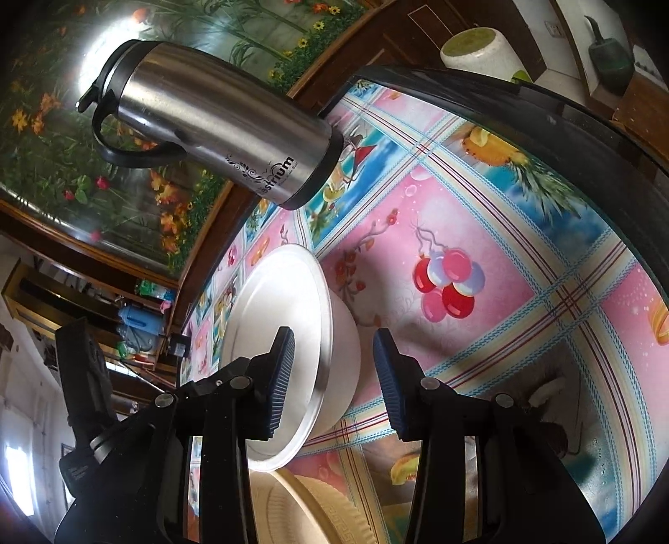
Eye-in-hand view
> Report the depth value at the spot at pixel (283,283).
7.4 inches
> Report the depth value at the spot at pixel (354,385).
5.8 inches
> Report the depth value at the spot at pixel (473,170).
5.4 inches
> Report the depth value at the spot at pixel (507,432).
2.0 inches
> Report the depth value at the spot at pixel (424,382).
3.0 inches
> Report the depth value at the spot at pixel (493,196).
4.8 inches
